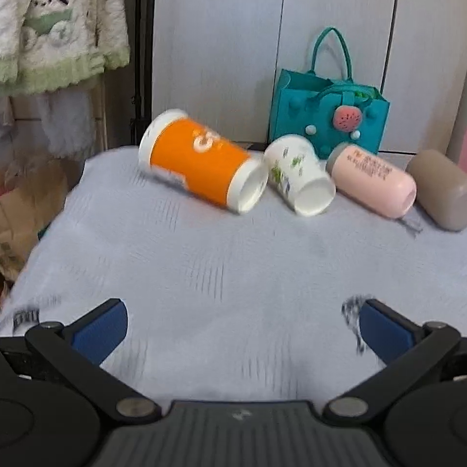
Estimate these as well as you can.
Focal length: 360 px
the orange paper cup at pixel 185,153 est. width (centimeters)	7.1
the orange paper cup at pixel 185,153 longest dimension (centimeters)	15.3
the orange paper cup at pixel 185,153 distance from the teal felt bag at pixel 331,113 (centimeters)	58.4
